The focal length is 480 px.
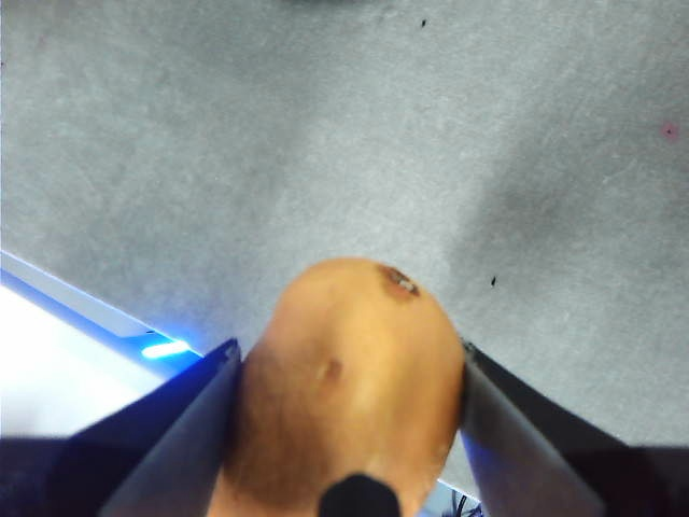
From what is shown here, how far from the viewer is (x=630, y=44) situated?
11.45 inches

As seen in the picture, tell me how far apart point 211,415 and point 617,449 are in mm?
78

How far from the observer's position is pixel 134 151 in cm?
33.4

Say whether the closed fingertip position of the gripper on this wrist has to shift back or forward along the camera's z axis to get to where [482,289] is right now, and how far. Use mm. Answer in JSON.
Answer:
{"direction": "forward", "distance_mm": 173}

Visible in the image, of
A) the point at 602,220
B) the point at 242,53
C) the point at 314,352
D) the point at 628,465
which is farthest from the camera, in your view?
the point at 242,53

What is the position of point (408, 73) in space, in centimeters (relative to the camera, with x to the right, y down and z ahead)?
(3.5, -11.6, 30.9)

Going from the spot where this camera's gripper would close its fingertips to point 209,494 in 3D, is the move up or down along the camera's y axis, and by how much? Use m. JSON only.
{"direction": "down", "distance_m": 0.027}

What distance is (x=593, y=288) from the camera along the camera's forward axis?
298 millimetres

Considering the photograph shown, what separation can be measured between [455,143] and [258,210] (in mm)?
135

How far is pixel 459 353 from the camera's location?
0.121 metres

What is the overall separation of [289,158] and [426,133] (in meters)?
0.091

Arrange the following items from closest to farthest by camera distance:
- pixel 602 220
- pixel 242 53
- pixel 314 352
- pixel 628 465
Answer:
pixel 628 465
pixel 314 352
pixel 602 220
pixel 242 53

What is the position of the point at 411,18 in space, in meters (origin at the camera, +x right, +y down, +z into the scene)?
(0.037, -0.150, 0.308)

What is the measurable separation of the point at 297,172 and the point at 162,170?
0.309ft

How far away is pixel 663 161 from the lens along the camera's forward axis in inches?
11.43

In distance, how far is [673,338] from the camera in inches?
11.51

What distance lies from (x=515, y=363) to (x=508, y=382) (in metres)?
0.214

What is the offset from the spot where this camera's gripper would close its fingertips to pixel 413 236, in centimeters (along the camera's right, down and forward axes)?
(3.9, -3.9, 17.8)

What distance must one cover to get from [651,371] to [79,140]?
1.319 feet

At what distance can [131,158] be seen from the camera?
1.097 feet

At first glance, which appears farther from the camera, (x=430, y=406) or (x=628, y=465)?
(x=430, y=406)

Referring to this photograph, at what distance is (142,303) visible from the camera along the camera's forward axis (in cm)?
33.6

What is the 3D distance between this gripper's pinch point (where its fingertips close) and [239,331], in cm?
21.0

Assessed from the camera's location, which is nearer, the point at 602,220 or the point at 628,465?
the point at 628,465

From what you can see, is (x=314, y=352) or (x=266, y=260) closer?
(x=314, y=352)

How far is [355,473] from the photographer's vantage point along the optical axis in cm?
9.1

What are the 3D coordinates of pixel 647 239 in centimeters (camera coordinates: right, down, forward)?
(17.7, -1.0, 29.3)
